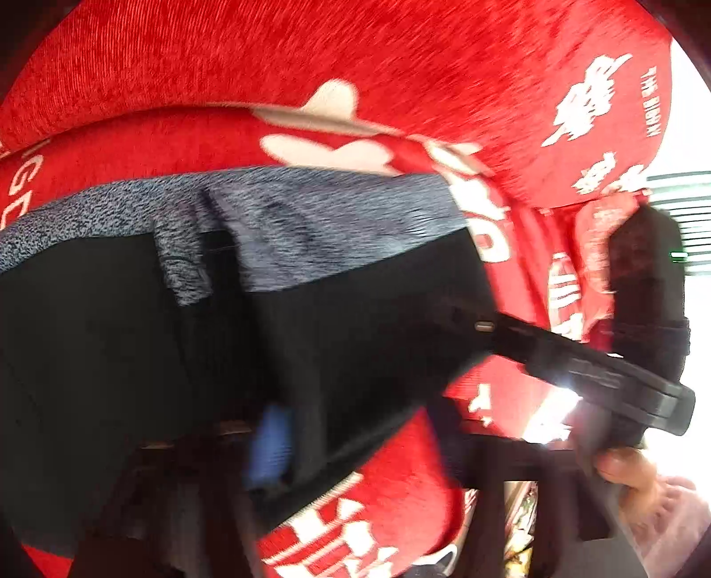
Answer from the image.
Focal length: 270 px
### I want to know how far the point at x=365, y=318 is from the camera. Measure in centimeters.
16.2 centimeters

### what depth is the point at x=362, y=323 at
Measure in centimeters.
16.1 centimeters

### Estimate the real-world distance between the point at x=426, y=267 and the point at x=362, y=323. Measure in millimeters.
81 millimeters

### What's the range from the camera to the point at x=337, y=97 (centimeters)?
15.9 centimeters

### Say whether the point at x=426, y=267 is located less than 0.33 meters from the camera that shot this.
Yes

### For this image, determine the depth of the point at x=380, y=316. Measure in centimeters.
16.9 centimeters

